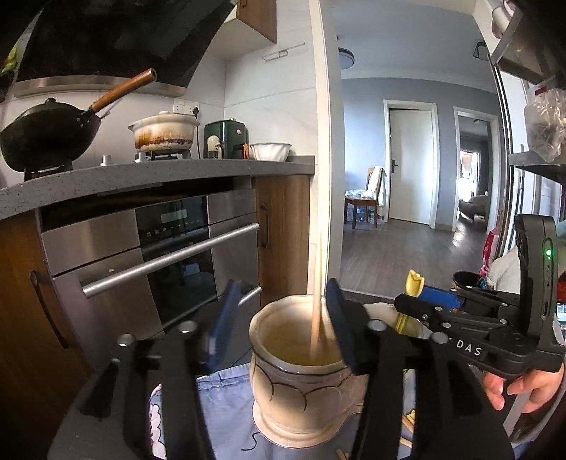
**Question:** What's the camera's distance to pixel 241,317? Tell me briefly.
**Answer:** Maybe 666 mm.

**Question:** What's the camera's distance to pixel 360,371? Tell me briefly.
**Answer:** Maybe 62 mm.

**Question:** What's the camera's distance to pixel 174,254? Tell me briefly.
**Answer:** Maybe 402 mm.

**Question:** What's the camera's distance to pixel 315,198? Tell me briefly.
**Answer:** Maybe 1046 mm.

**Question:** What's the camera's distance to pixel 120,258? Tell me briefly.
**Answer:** Maybe 330 mm.

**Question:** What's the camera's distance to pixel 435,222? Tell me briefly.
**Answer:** Maybe 2930 mm.

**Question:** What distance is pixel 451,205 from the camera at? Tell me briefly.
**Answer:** Roughly 2713 mm.

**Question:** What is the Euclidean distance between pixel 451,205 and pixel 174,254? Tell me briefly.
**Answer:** About 3804 mm apart.

